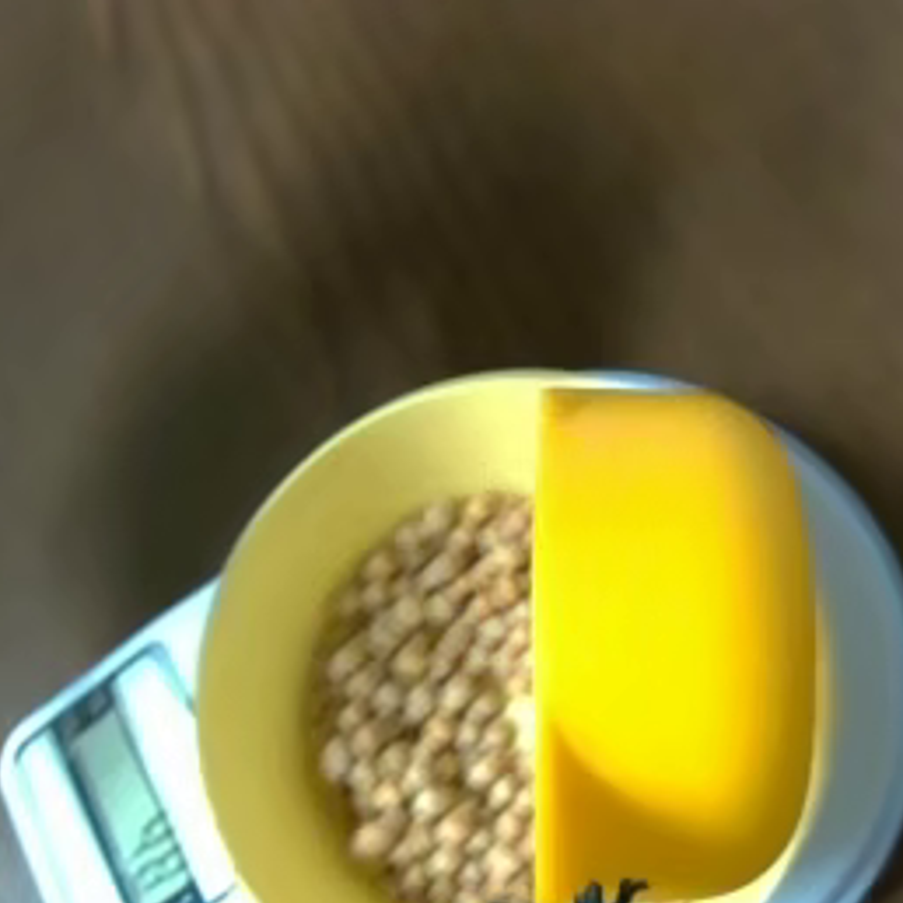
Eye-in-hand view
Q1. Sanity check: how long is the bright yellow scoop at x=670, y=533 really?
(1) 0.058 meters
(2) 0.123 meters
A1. 1

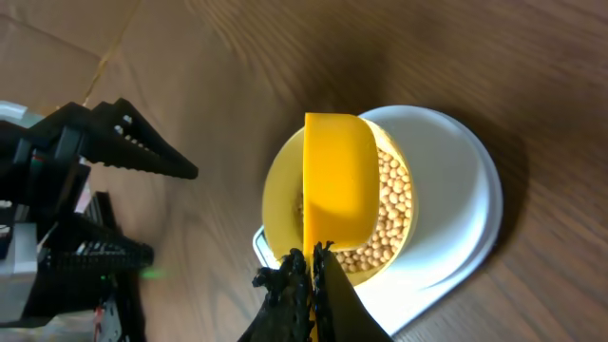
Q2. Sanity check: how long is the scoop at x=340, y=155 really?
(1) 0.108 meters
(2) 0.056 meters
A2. 2

